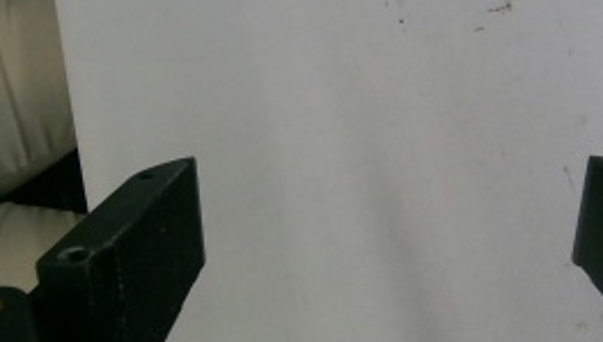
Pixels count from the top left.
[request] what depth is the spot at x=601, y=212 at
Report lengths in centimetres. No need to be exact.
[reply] Estimated at 9 cm.
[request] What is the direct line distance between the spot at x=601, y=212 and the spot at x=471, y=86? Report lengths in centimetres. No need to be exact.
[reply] Best guess: 17 cm.
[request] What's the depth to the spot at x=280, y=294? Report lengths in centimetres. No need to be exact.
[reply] Close to 24 cm.
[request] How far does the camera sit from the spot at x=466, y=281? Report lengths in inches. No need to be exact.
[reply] It's roughly 9 in from the lens.
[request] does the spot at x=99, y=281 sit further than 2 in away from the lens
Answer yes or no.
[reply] yes
